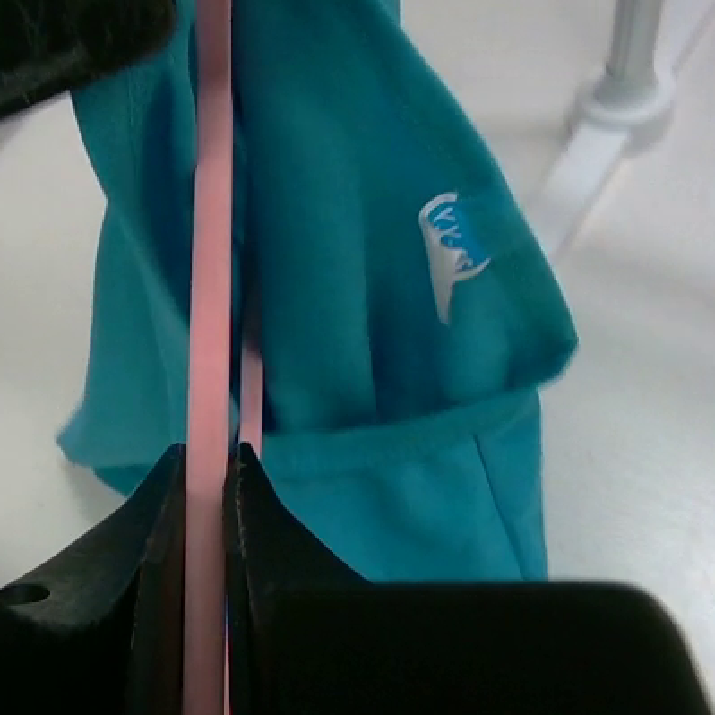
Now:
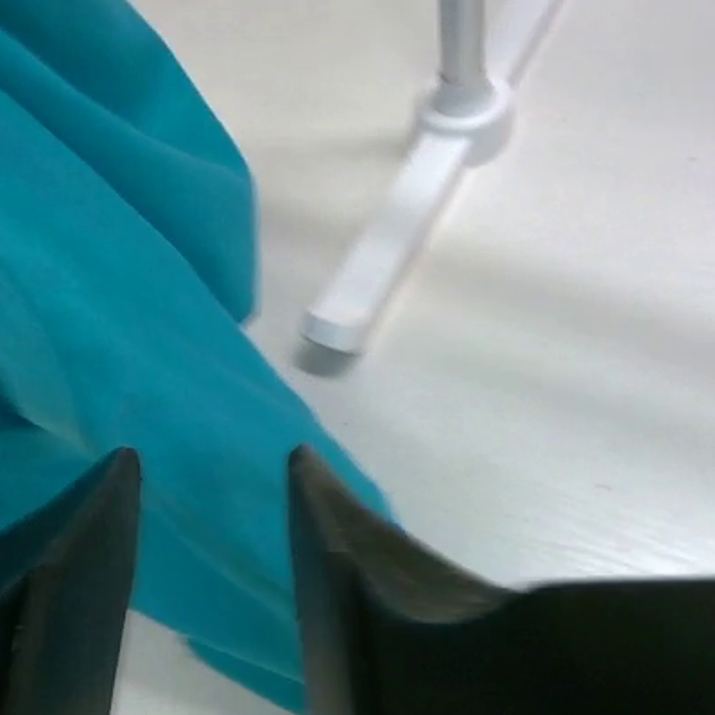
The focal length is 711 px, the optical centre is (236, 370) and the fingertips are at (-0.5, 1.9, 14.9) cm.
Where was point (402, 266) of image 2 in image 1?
[557, 248]
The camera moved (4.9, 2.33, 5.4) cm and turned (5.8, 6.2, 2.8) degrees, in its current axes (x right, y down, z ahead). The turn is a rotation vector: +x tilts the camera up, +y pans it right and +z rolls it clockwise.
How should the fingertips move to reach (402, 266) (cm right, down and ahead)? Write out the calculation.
In image 1: (557, 248)
Lens distortion: small
With the camera's turn undone = (557, 248) rotated by (-5.8, -6.2, -2.8) degrees = (461, 312)
Disparity in x = 461 − 402 = 59 px
Pixels from centre = 461 − 236 = 225 px
Depth = (focal length × move right − pixels from centre × move ahead) / disparity = (711 × 4.9 − 225 × 5.4) / 59 = (3483.9 − 1215) / 59 = 2268.9 / 59 = 38.5 cm
Right of the camera = (x − centre x) × depth / focal length = (402 − 236) × 38.5 / 711 = 9.0 cm
Down from the camera = (y − centre y) × depth / focal length = (266 − 370) × 38.5 / 711 = -5.6 cm
Offset = (right, down, depth) − fingertips = (9.0, -5.6, 38.5) − (-0.5, 1.9, 14.9) = (9.5, -7.5, 23.6) cm
Between the fingers? no
